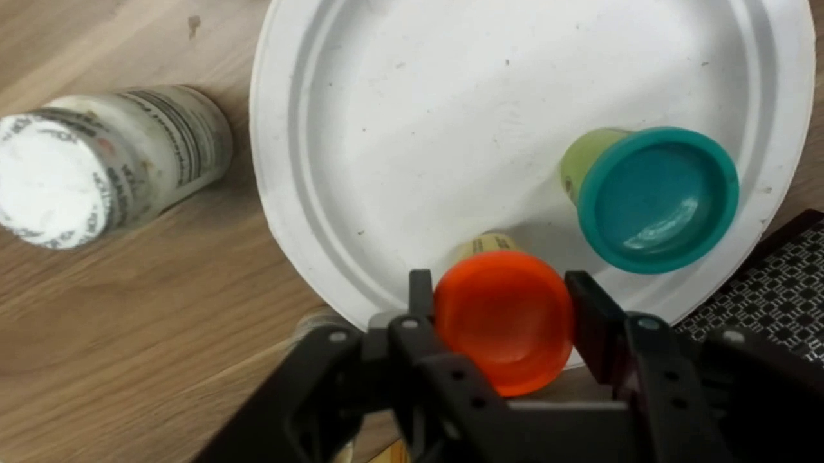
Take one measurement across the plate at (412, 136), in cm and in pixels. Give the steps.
Physical size ≈ 21.7 cm
Opposite edges: (254, 164), (797, 164)
Size in the image = 797 - 254 = 543 px
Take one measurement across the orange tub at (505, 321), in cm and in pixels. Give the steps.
Physical size ≈ 5.0 cm
Opposite edges: (454, 264), (564, 367)
Size in the image = √((564 - 454)² + (367 - 264)²) = 151 px
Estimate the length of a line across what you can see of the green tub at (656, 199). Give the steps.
Physical size ≈ 5.0 cm
Opposite edges: (648, 128), (651, 274)
Size in the image = √((651 - 648)² + (274 - 128)²) = 146 px
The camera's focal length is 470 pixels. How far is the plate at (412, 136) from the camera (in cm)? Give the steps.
Depth = focal length · physical size / size in the image = 470 · 21.7 / 543 = 18.8 cm
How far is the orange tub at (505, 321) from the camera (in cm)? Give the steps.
Depth = focal length · physical size / size in the image = 470 · 5.0 / 151 = 15.6 cm
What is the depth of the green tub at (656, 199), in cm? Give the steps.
Depth = focal length · physical size / size in the image = 470 · 5.0 / 146 = 16.1 cm
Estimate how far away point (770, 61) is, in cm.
17.6
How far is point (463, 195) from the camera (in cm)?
21.5
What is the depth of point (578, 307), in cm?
15.4
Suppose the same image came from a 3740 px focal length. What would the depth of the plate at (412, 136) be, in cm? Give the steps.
Depth = focal length · physical size / size in the image = 3740 · 21.7 / 543 = 149.5 cm
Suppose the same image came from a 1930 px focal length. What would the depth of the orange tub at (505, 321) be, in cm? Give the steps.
Depth = focal length · physical size / size in the image = 1930 · 5.0 / 151 = 63.9 cm
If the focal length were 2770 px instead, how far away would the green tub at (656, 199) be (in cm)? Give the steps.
Depth = focal length · physical size / size in the image = 2770 · 5.0 / 146 = 94.9 cm
